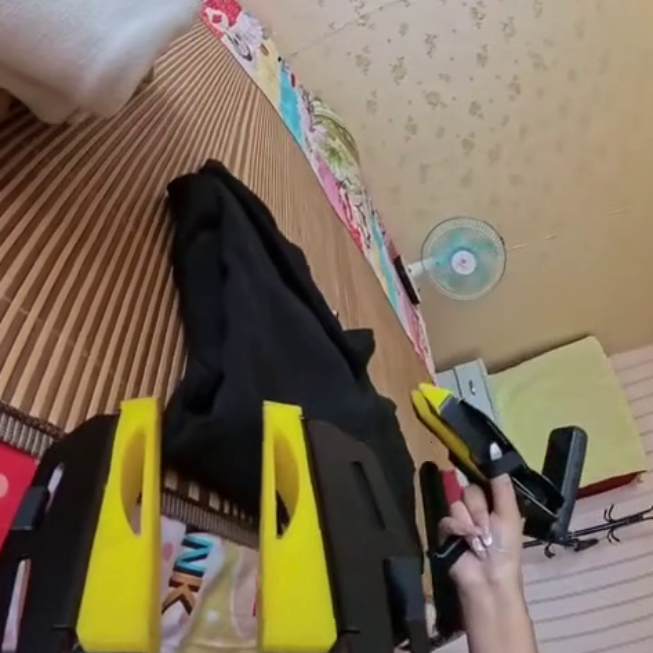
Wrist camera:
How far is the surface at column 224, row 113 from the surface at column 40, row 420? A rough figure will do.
Just about 55 cm.
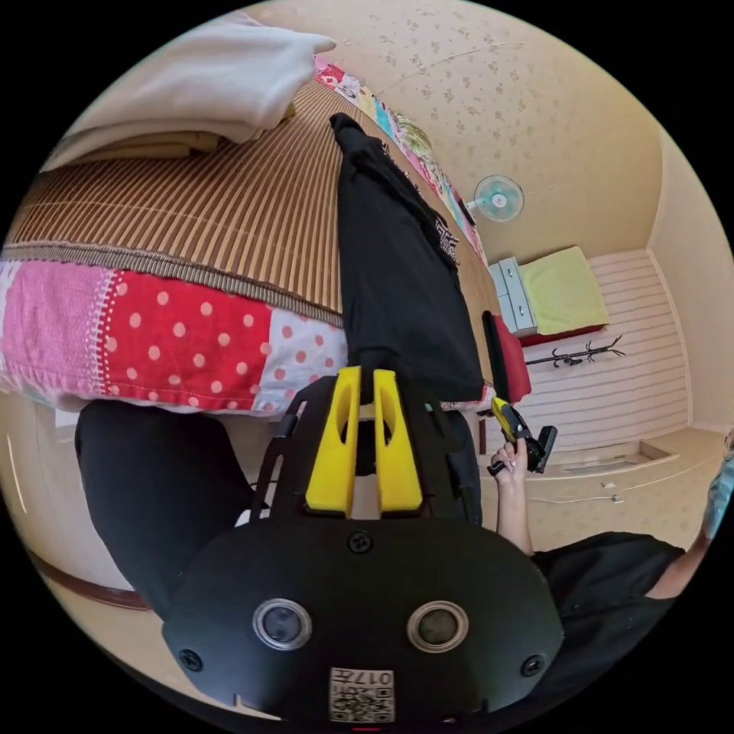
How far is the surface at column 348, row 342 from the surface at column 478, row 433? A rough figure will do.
Just about 336 cm.
